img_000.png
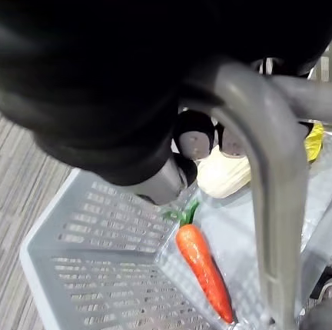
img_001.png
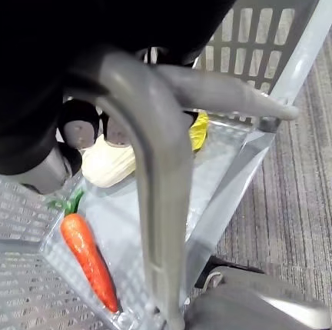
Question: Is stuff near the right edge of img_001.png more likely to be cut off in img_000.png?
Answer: yes

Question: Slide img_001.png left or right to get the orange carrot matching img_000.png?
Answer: right

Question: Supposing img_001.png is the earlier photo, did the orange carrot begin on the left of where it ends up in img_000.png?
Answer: yes

